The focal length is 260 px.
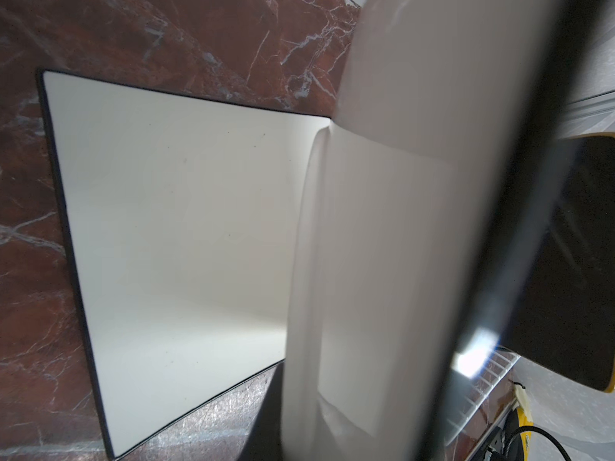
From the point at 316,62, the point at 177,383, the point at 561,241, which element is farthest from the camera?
the point at 316,62

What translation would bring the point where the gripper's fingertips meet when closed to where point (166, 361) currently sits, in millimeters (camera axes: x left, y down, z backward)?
(103, 39, -96)

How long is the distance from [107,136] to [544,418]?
3.701 ft

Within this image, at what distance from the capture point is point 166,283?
18.6 centimetres

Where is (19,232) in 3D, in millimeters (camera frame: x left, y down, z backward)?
(164, 1, -148)

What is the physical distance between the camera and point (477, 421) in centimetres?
56.9

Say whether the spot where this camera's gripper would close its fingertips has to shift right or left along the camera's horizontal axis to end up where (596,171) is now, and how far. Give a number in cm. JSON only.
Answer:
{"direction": "right", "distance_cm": 23.3}

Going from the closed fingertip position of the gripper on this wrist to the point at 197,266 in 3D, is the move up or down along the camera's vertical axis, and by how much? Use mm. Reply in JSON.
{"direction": "up", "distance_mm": 25}

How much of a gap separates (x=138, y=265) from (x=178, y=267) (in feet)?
0.080

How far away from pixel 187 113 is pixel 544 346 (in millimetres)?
371

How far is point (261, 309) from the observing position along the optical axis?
229mm

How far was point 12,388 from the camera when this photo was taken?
0.148 m

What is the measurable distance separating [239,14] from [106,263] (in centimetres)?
22.1

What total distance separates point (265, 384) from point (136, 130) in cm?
22.5

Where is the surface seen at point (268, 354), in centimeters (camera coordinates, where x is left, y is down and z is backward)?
(3.5, 10.5, -23.5)

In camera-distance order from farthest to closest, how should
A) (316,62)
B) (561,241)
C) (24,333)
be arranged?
1. (316,62)
2. (561,241)
3. (24,333)

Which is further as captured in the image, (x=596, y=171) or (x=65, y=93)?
(x=596, y=171)

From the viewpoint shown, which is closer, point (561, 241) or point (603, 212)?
point (603, 212)

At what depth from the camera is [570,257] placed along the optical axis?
0.226 m

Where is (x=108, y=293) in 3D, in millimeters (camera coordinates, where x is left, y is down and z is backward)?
(127, 38, -166)

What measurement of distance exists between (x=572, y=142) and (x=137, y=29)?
13.97 inches

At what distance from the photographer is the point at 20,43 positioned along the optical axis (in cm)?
15.0

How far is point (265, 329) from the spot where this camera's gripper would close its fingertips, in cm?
14.6

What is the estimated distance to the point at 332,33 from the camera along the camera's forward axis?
0.300m

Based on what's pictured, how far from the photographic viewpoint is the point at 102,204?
0.537ft

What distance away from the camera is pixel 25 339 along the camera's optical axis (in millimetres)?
150
